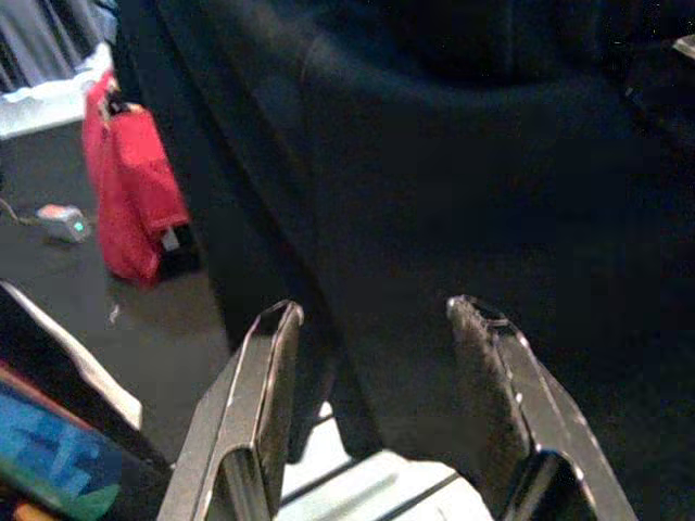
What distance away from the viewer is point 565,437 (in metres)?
0.068

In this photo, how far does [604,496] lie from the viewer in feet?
0.209

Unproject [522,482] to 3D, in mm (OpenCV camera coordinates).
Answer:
(27, 36, 70)

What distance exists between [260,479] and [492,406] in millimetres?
43

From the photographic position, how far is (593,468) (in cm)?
6.5

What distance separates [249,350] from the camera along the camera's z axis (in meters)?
0.087

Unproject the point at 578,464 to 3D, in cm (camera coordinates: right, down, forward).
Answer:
(3.3, 3.0, 6.5)

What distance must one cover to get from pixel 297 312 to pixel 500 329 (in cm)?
4.5

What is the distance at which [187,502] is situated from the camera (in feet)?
0.206

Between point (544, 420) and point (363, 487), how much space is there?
87.6 centimetres

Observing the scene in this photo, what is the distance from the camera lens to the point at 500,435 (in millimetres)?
76

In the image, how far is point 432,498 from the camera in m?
0.825

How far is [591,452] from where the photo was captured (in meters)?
0.067

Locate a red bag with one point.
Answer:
(130,195)
